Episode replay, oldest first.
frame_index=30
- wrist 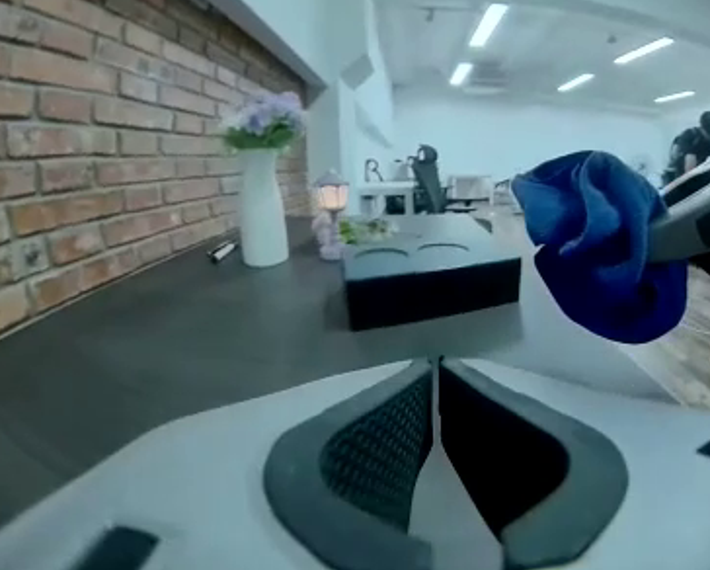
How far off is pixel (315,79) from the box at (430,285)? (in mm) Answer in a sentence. Between the box at (430,285) and pixel (315,79), the distance is 1473 millimeters.
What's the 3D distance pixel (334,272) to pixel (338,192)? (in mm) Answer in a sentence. The real-world distance between pixel (334,272) and pixel (338,192) is approximately 164 millimeters.
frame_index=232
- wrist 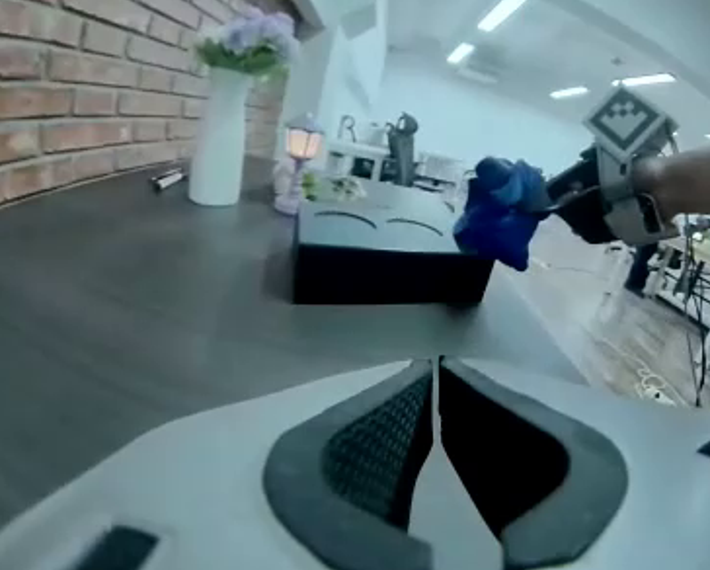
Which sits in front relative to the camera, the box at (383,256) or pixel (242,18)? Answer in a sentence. When the box at (383,256) and pixel (242,18) are compared by distance to the camera, the closer is the box at (383,256).
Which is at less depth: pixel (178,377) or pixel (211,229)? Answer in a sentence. The nearer to the camera, of pixel (178,377) and pixel (211,229), is pixel (178,377).
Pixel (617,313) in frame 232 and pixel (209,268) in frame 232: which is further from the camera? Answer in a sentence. Out of pixel (617,313) in frame 232 and pixel (209,268) in frame 232, the one further from the camera is pixel (617,313) in frame 232.
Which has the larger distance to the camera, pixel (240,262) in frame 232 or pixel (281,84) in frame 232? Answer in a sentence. Comparing how far pixel (240,262) in frame 232 and pixel (281,84) in frame 232 are from the camera, the farther is pixel (281,84) in frame 232.
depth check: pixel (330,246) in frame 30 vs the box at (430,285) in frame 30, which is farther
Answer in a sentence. Of pixel (330,246) in frame 30 and the box at (430,285) in frame 30, the one farther from the camera is pixel (330,246) in frame 30.
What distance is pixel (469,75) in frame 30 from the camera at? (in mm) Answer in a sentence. Pixel (469,75) in frame 30 appears at a camera distance of 3737 millimeters.
